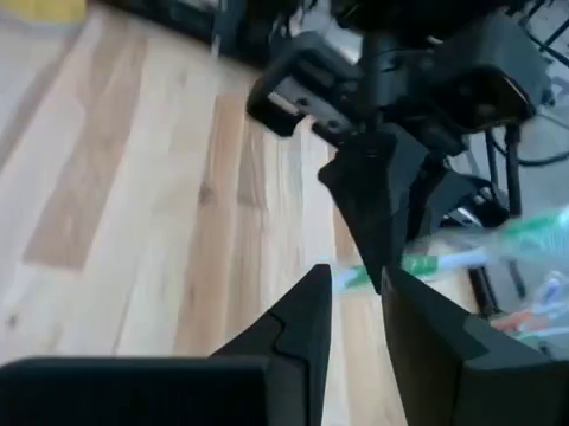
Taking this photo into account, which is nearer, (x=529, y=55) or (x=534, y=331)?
(x=529, y=55)

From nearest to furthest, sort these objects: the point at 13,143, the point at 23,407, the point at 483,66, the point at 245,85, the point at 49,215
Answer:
the point at 23,407, the point at 483,66, the point at 49,215, the point at 13,143, the point at 245,85

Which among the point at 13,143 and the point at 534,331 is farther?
the point at 13,143

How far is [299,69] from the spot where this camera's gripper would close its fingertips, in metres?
0.116

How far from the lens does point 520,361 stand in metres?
0.054

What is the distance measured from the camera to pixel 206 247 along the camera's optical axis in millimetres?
417

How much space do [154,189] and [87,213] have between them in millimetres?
70

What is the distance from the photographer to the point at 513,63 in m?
0.176

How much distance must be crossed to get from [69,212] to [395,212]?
0.324 metres

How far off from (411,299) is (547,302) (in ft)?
1.239

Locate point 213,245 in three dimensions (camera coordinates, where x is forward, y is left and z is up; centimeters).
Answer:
(42.1, 7.4, -3.5)

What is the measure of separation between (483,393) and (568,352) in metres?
0.378

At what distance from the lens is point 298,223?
48.4cm

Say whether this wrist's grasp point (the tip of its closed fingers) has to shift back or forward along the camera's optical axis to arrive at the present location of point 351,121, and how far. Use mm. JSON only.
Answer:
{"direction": "forward", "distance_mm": 92}

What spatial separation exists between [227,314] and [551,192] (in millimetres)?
3111

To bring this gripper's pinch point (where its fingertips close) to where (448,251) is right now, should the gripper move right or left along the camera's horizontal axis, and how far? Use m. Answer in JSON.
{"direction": "right", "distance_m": 0.054}

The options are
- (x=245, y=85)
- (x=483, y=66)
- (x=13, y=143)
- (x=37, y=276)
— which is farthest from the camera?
(x=245, y=85)

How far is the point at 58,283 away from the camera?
345 mm

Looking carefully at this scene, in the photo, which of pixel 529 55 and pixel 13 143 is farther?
pixel 13 143

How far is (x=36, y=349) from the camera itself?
12.32 inches

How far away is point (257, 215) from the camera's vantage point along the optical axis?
0.466 meters

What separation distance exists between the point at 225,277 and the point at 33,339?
0.538 feet

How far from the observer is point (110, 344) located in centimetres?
33.3

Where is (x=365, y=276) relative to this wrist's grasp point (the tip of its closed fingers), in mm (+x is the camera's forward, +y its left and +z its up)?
(92, -22, -15)

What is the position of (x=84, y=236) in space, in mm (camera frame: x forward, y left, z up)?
(376, 185, -22)

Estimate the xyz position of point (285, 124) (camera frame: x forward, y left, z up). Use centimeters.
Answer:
(21.5, -0.1, 4.9)

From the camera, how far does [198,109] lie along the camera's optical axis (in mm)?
527
